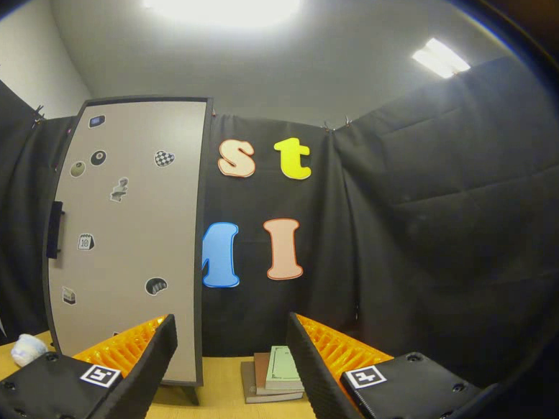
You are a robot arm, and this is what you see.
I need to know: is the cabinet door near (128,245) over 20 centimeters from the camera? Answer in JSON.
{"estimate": true}

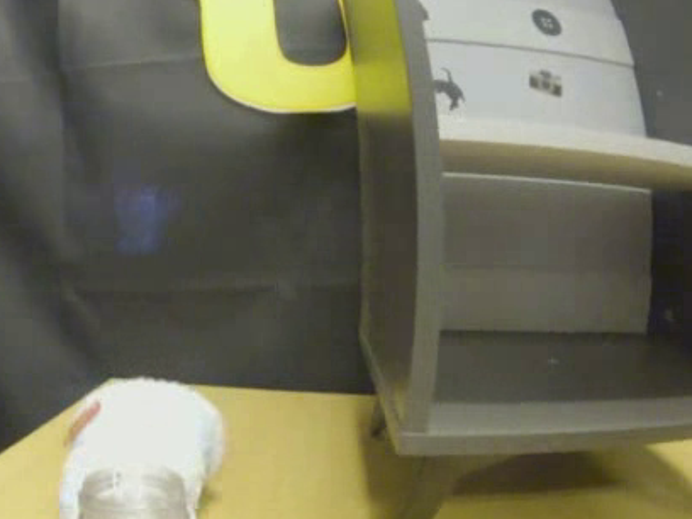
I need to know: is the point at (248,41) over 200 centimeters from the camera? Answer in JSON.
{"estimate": false}

